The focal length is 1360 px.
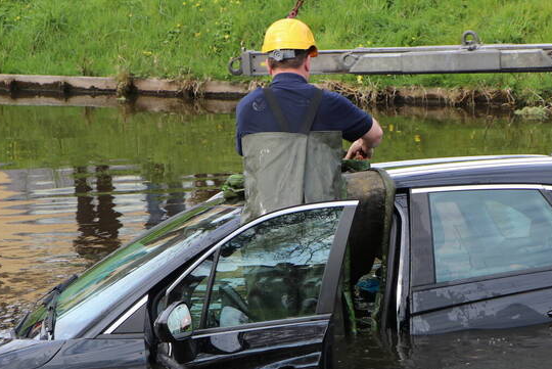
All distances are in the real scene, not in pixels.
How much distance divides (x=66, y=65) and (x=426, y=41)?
575 centimetres

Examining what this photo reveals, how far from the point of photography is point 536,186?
6721 mm

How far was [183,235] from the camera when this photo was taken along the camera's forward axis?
6.93 metres

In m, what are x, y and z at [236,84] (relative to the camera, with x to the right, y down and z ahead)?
(-0.55, -1.40, 19.07)

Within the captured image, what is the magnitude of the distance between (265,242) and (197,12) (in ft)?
47.1

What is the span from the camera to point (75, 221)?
38.6 feet

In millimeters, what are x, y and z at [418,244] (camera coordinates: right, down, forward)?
(700, 297, 6676)

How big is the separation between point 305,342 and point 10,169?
29.7ft

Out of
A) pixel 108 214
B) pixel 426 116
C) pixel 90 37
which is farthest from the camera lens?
pixel 90 37

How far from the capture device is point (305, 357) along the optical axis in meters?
6.22

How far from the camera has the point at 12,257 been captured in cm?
1055

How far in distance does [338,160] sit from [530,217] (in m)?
1.00

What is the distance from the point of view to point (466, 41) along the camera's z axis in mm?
7901

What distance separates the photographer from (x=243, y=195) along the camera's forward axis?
7.25 metres

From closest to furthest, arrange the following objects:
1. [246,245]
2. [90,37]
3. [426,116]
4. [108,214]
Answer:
[246,245] < [108,214] < [426,116] < [90,37]

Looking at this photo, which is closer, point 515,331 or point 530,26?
point 515,331

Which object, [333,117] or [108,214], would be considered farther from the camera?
[108,214]

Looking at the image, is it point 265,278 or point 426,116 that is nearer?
point 265,278

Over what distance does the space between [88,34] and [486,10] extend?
249 inches

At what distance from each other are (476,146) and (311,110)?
26.1 ft

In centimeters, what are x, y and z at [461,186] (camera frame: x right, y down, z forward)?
(92, 1, 672)

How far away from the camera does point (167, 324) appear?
6046 millimetres

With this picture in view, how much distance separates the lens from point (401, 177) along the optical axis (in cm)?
682
